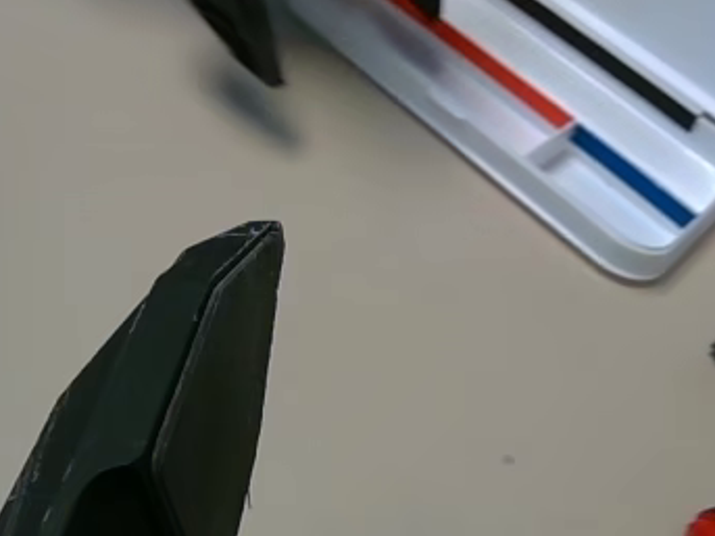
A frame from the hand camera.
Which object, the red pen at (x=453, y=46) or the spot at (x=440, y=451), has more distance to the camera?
The red pen at (x=453, y=46).
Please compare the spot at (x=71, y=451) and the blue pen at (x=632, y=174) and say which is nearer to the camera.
The spot at (x=71, y=451).
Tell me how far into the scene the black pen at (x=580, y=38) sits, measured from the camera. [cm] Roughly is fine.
Roughly 33 cm.
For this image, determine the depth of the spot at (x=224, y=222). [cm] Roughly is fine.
Roughly 28 cm.
